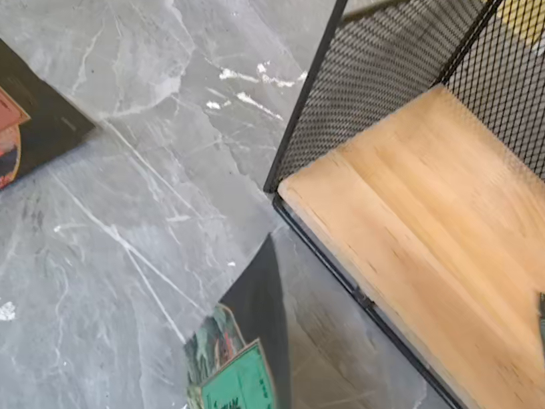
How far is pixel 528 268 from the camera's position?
249 millimetres

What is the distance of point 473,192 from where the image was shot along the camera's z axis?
0.272 meters

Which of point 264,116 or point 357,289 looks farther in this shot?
point 264,116

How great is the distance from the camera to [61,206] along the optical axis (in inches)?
8.22

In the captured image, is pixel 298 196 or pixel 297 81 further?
pixel 297 81

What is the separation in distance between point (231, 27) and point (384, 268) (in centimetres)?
18.0

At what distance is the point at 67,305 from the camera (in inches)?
7.26

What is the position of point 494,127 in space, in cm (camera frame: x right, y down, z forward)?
(16.3, -5.0, 33.9)

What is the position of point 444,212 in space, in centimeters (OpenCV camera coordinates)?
(9.8, 0.6, 25.6)

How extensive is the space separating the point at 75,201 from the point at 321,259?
121 mm

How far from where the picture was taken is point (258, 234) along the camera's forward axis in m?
0.228

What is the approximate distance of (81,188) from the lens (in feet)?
0.710

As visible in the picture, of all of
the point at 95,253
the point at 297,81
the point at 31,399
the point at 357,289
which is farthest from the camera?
the point at 297,81

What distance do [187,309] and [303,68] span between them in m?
0.177

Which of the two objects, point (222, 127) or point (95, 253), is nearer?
point (95, 253)

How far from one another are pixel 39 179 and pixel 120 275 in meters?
0.059

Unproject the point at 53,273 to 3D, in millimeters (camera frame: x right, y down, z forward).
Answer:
(-93, 28, 190)

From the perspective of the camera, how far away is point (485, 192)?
0.276m

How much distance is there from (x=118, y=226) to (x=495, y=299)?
0.192 metres

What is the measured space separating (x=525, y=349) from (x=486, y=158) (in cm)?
12.3

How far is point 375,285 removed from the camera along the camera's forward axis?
21.3cm

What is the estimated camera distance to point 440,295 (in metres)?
0.221

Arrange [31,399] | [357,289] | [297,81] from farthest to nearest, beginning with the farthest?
[297,81]
[357,289]
[31,399]
